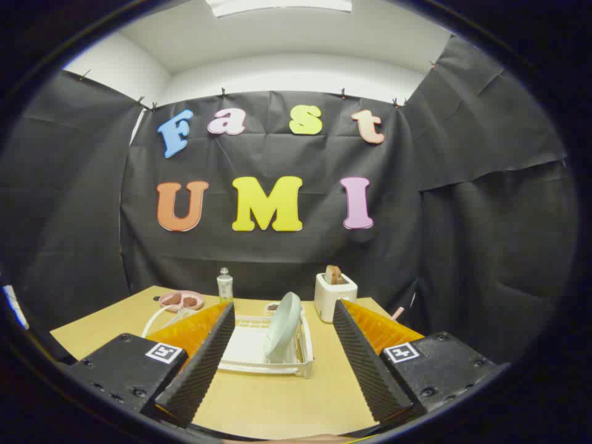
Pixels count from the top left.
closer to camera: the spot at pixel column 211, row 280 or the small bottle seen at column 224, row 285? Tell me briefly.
The small bottle seen at column 224, row 285.

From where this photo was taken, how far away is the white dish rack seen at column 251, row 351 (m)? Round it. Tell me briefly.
I'd estimate 0.42 m.

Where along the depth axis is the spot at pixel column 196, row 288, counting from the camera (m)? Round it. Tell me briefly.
Its depth is about 0.92 m.

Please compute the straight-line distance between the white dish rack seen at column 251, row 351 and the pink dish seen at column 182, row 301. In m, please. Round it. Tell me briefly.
Close to 0.48 m.

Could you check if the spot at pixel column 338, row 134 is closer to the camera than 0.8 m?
No.

